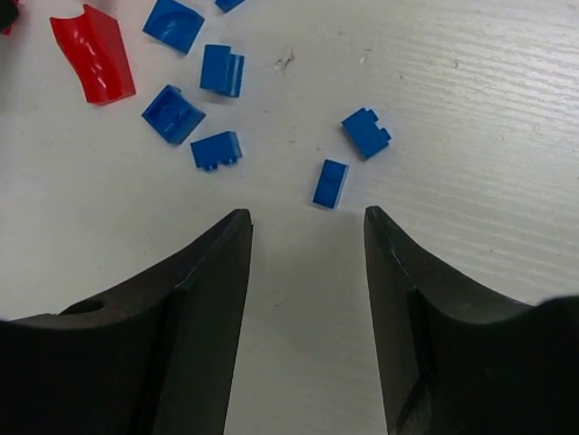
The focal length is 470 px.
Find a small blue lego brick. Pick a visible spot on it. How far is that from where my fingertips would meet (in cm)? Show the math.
Where the fingertips would meet: pixel (307, 218), depth ≈ 14.9 cm
Small blue lego brick: pixel (174, 119), depth ≈ 17.0 cm
Ahead = object depth - fingertip depth = 17.0 - 14.9 = 2.1 cm
Right of the fingertips ≈ -5.0 cm
Down from the fingertips ≈ -3.4 cm
Straight-line distance = √(ahead² + right² + down²) = √(2.1² + (-5.0)² + (-3.4)²) = 6.4 cm
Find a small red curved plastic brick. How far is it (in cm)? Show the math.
Location: (90, 42)
Edges: (81, 16), (111, 101)
Apparent size = √((111 - 81)² + (101 - 16)²) = 90 px
True size ≈ 3.2 cm
Depth = focal length × true size / apparent size = 470 × 3.2 / 90 = 16.7 cm
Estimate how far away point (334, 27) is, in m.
0.169
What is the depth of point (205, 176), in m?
0.176
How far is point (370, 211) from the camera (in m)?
0.139
